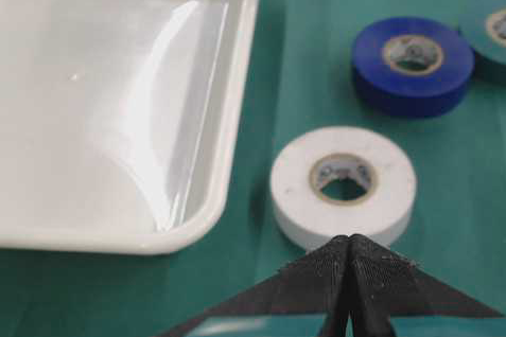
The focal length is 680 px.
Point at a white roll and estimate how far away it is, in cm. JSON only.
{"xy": [339, 222], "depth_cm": 33.4}
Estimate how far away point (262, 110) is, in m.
0.405
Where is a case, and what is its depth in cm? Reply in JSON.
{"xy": [107, 107], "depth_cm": 39.9}
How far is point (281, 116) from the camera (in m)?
0.403
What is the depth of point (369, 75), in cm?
40.2
